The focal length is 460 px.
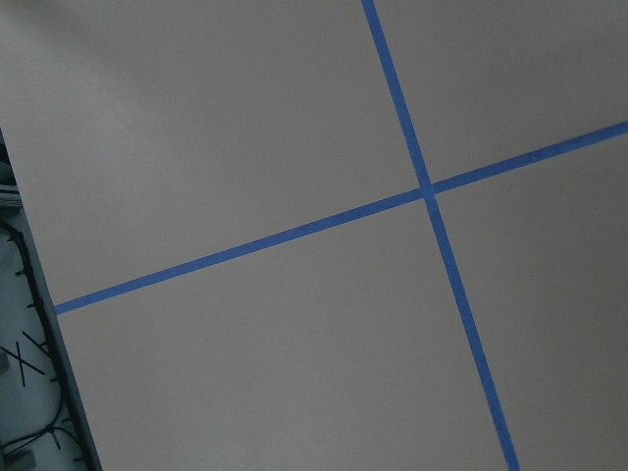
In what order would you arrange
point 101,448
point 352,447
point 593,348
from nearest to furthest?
point 593,348 → point 352,447 → point 101,448

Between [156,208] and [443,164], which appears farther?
[156,208]

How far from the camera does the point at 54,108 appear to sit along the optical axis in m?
0.448

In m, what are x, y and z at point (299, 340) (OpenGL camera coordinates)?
(-0.014, -0.094, -0.422)

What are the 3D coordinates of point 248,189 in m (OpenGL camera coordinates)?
(-0.061, 0.045, -0.423)

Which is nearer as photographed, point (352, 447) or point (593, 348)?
point (593, 348)

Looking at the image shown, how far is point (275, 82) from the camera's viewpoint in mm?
415

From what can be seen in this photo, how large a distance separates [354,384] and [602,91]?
32.7cm

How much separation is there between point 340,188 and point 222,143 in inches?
4.67

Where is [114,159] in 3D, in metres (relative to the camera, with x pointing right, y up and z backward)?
(-0.193, 0.076, -0.441)

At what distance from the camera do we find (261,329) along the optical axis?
0.427m

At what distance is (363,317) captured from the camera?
41.2cm

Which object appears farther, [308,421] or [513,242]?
[308,421]

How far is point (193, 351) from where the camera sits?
437mm

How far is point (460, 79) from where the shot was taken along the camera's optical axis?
1.284ft

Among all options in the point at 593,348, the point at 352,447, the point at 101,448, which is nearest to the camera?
the point at 593,348

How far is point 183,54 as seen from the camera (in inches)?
16.80

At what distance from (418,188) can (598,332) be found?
0.634 feet

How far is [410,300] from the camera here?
1.330ft

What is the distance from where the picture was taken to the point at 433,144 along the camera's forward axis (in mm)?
397

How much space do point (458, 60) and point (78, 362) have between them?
1.500 ft

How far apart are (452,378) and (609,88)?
27.7 cm

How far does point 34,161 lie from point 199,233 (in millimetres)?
186
